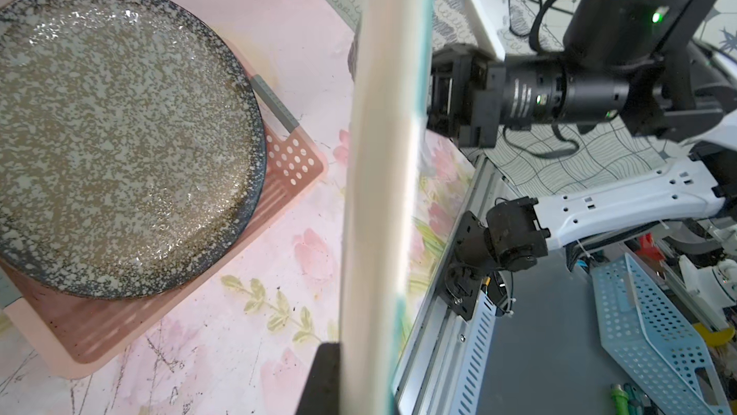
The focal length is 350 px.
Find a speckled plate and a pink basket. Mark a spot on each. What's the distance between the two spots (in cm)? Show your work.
Speckled plate: at (104, 134), depth ≈ 31.8 cm
Pink basket: at (79, 331), depth ≈ 29.3 cm
Difference in the image plane ≈ 15.6 cm
Depth difference = 31.8 - 29.3 = 2.5 cm
Straight-line distance = sqrt(difference in the image plane^2 + depth difference^2) = sqrt(15.6^2 + 2.5^2) = 15.8 cm
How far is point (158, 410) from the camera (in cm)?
29.9
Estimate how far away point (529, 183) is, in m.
0.808
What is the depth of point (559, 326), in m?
0.650
